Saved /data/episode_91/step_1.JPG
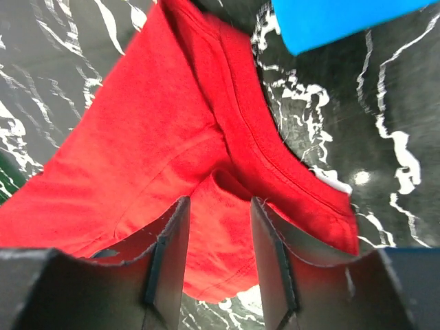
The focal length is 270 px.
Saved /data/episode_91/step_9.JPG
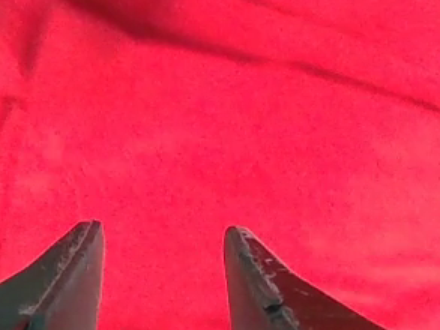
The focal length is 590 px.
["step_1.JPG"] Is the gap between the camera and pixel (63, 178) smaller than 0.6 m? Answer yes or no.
yes

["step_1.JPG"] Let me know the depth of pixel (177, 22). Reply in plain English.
The distance from the camera to pixel (177, 22) comes out to 0.185 m.

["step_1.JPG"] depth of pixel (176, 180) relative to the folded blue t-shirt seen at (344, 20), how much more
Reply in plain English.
Measured from the camera, pixel (176, 180) sits behind the folded blue t-shirt seen at (344, 20) by 0.114 m.

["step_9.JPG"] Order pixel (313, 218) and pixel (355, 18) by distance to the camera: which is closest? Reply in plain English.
Comparing pixel (313, 218) and pixel (355, 18), the smaller distance from the camera belongs to pixel (355, 18).

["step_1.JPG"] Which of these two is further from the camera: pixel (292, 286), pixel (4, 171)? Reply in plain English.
In terms of distance to the camera, between pixel (292, 286) and pixel (4, 171) the larger belongs to pixel (4, 171).

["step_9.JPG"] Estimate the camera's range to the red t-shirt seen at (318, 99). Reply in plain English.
The estimated depth of the red t-shirt seen at (318, 99) from the camera is 0.217 m.

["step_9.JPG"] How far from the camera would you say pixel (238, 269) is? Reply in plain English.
The distance between the lens and pixel (238, 269) is 0.125 m.

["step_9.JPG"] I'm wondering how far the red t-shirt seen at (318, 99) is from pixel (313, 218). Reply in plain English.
Measured point to point, pixel (313, 218) and the red t-shirt seen at (318, 99) are 0.054 m apart.

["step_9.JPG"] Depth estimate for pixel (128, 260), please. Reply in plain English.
The camera is separated from pixel (128, 260) by 0.226 m.

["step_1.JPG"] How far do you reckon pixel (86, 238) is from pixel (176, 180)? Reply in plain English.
The straight-line distance between pixel (86, 238) and pixel (176, 180) is 0.197 m.

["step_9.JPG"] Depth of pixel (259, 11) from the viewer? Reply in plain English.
In camera coordinates, pixel (259, 11) has a depth of 0.193 m.

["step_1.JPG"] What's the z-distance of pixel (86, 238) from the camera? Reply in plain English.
Relative to the camera, pixel (86, 238) sits at a depth of 0.367 m.

